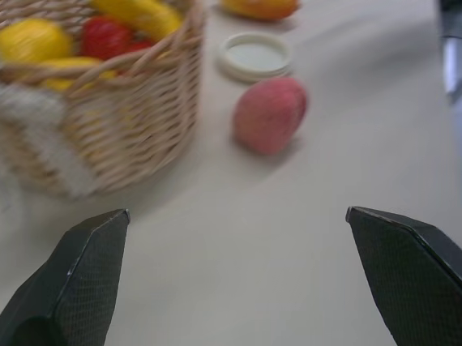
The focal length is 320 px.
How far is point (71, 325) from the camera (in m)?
0.061
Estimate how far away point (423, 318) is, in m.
0.067
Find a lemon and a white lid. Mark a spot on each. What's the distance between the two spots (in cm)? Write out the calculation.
Lemon: pixel (32, 40), depth ≈ 26.1 cm
White lid: pixel (254, 57), depth ≈ 36.2 cm
Offset across the image ≈ 20.0 cm
Depth offset = 36.2 − 26.1 = 10.1 cm
Straight-line distance = √(offset across the image² + depth offset²) = √(20.0² + 10.1²) = 22.4 cm
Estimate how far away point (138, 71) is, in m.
0.173
